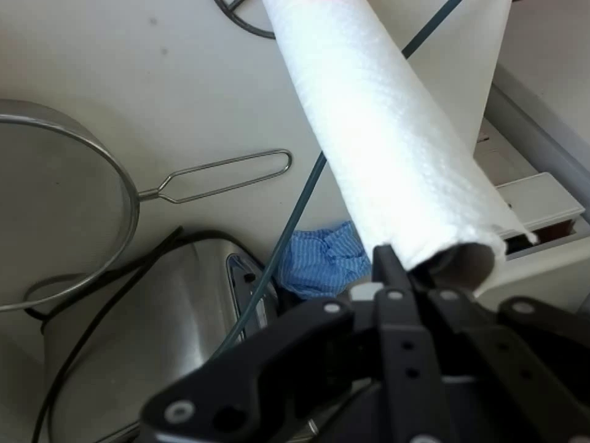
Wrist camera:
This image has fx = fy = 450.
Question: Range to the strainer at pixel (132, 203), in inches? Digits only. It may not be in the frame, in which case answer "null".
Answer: 16.3

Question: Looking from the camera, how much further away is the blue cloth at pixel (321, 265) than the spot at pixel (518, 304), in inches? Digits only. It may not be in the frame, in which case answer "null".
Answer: 17.6

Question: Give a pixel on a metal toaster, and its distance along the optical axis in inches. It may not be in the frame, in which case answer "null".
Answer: (158, 333), 17.9 inches

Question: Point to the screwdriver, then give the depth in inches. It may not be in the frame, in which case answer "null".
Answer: null

